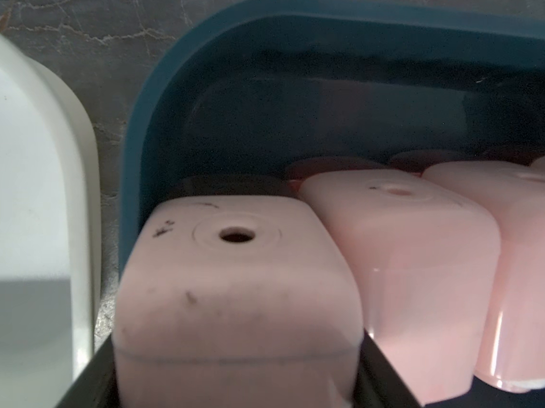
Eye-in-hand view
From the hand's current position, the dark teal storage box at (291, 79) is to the right.
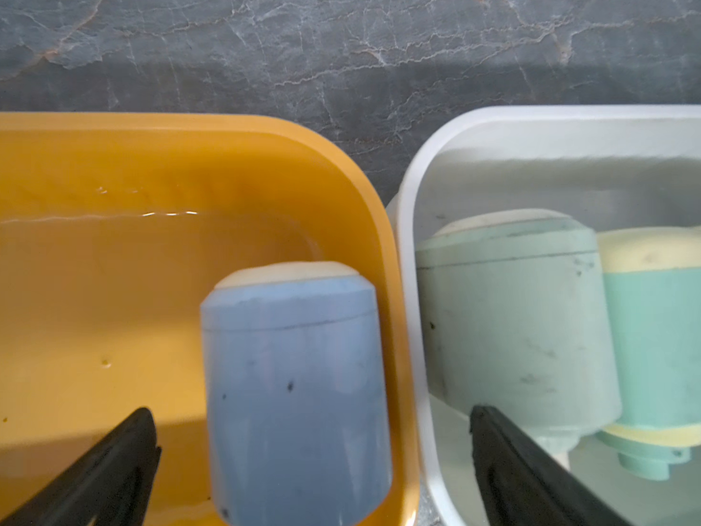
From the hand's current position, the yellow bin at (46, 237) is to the left.
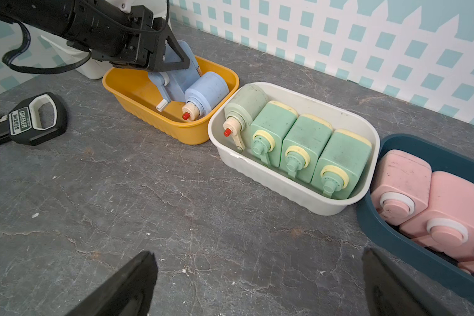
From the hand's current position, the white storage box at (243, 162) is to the left.
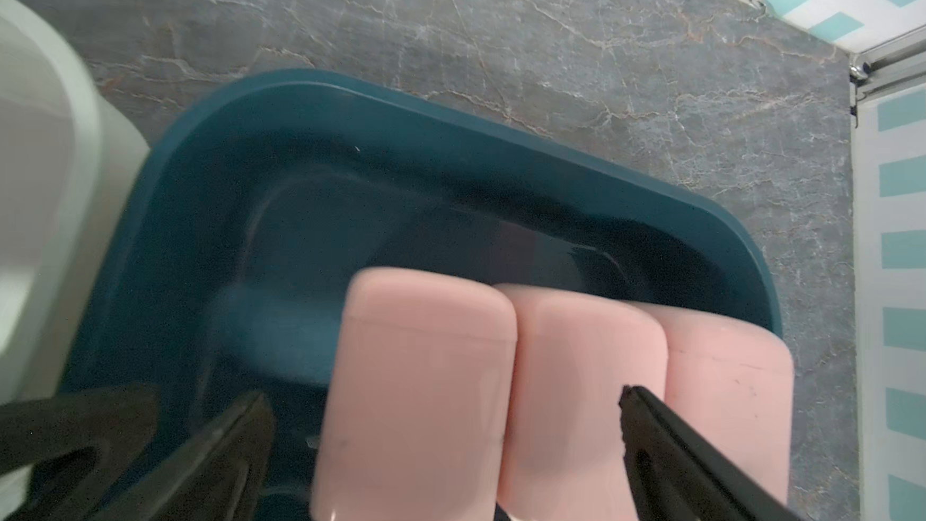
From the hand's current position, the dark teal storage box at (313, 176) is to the left.
